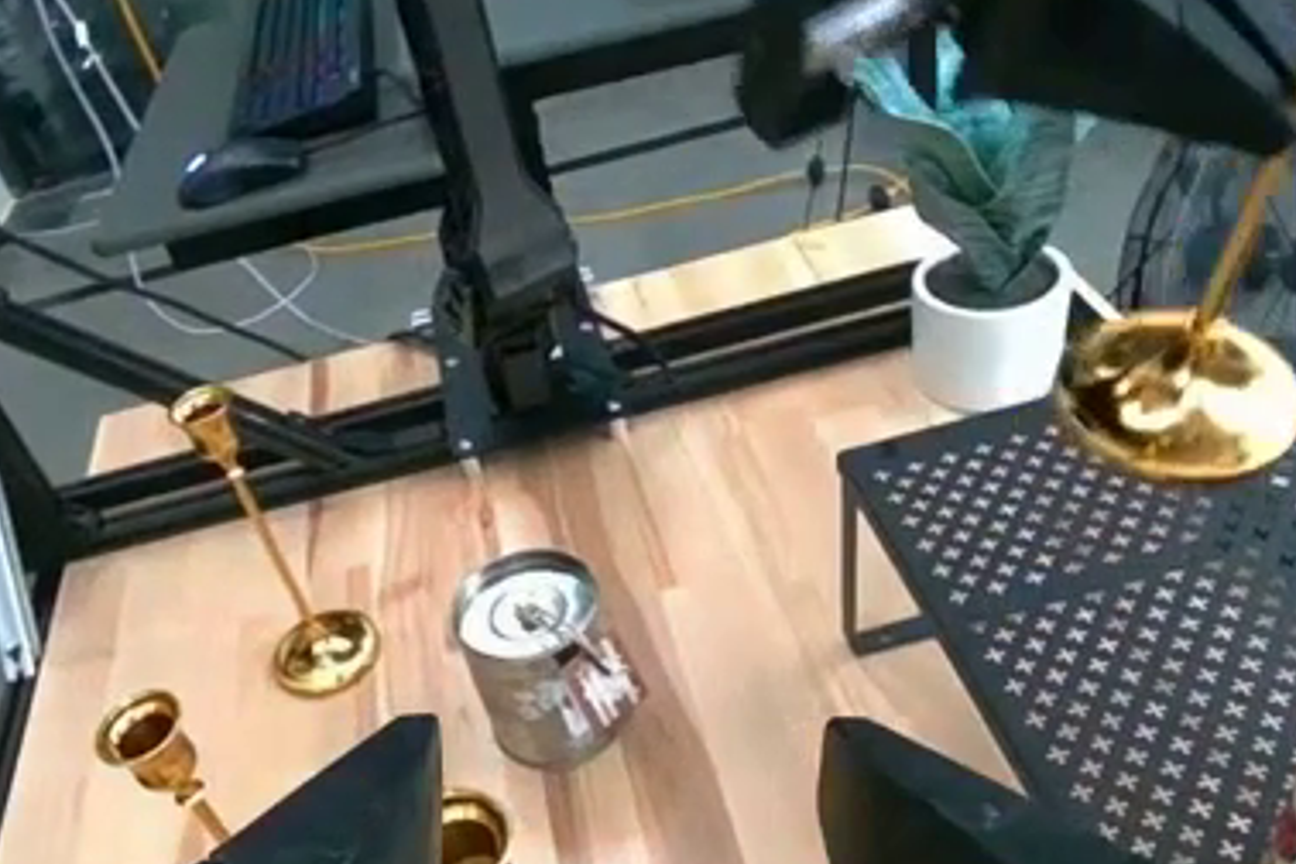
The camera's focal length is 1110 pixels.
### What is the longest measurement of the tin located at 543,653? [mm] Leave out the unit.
113

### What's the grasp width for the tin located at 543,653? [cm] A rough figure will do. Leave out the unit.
7

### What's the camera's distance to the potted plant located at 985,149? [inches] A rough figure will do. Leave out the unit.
25

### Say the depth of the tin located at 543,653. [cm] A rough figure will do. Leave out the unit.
54

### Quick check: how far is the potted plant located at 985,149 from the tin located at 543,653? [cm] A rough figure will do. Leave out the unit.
39

